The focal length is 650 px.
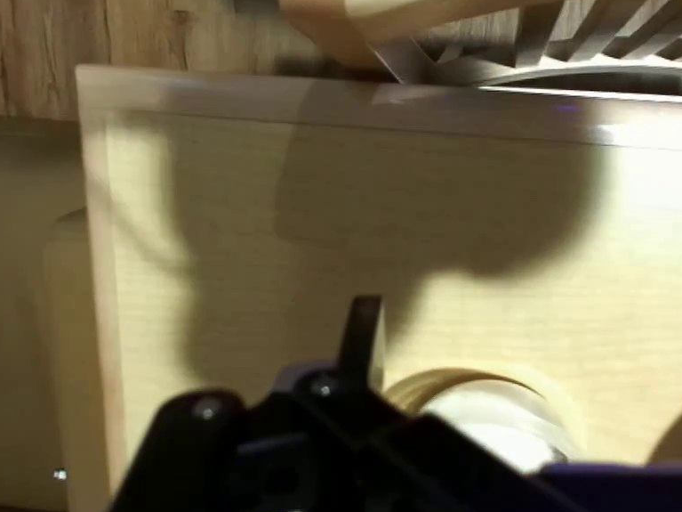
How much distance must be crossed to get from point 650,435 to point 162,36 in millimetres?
1085

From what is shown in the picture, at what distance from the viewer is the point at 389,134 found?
38.7 cm

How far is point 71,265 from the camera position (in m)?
0.548

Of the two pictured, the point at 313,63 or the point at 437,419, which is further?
the point at 313,63

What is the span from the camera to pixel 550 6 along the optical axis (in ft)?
1.087

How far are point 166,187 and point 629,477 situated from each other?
37.6cm

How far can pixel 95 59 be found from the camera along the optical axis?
125.5 centimetres

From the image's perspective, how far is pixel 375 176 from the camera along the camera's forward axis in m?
0.396

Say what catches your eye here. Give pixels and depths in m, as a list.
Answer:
- bowl (475,397): 0.410 m

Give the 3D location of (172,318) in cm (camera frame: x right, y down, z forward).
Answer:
(-10.9, 4.1, 45.3)

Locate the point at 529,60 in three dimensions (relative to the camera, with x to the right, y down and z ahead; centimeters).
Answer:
(15.2, -15.9, 51.2)

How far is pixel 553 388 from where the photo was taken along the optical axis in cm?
40.9

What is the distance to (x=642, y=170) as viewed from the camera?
35.9cm

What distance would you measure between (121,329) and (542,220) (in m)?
0.287

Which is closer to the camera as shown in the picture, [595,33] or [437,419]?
[437,419]

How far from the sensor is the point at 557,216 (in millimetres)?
378

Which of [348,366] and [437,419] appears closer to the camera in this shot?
[437,419]

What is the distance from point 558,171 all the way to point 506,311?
93 millimetres
